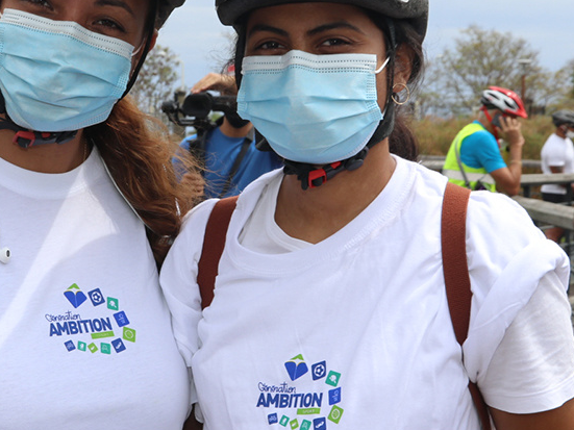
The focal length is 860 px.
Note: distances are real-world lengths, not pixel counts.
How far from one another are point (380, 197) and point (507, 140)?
23.3 ft

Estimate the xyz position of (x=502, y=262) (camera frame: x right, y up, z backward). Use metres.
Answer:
(0.38, -0.08, -1.64)

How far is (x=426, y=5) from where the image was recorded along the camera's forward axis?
6.52ft

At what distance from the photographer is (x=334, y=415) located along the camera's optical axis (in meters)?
1.64

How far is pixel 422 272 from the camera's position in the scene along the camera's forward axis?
1.69 m

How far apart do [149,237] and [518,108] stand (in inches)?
270

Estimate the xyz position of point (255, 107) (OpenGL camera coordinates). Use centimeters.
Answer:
(-7, 24, -195)

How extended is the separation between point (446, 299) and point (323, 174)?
394mm

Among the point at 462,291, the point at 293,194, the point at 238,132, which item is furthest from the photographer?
the point at 238,132

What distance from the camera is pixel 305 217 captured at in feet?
6.21

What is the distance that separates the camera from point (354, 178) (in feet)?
6.33

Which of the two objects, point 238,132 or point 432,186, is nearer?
point 432,186

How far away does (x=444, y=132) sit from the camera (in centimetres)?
2350

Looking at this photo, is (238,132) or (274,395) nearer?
(274,395)

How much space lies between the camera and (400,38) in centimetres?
199

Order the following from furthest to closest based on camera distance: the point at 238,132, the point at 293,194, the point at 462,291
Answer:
1. the point at 238,132
2. the point at 293,194
3. the point at 462,291

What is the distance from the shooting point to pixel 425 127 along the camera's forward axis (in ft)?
77.7

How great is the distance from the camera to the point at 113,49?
1923 mm

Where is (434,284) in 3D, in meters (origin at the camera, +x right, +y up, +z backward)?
(0.27, -0.13, -1.68)

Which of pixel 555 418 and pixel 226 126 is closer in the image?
pixel 555 418

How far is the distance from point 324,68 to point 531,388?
748mm

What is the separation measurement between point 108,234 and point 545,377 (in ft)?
3.05

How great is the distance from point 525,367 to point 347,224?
433 millimetres
